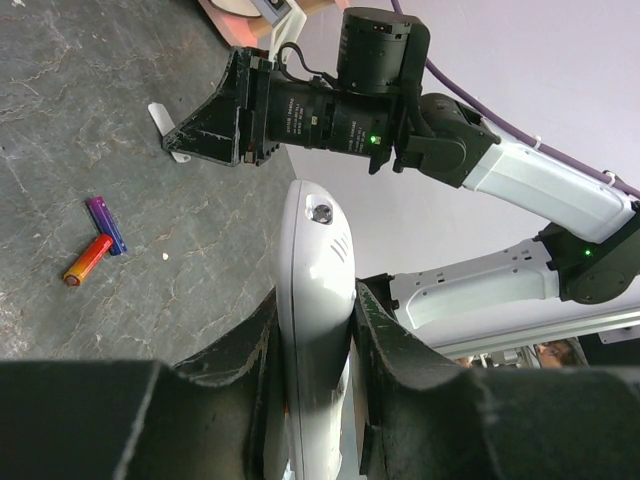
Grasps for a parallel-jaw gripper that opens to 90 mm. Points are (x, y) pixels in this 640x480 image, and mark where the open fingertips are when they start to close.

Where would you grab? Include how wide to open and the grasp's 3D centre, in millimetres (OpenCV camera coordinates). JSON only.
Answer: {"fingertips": [[57, 292], [114, 207]], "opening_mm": 83, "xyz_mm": [-160, 3, 263]}

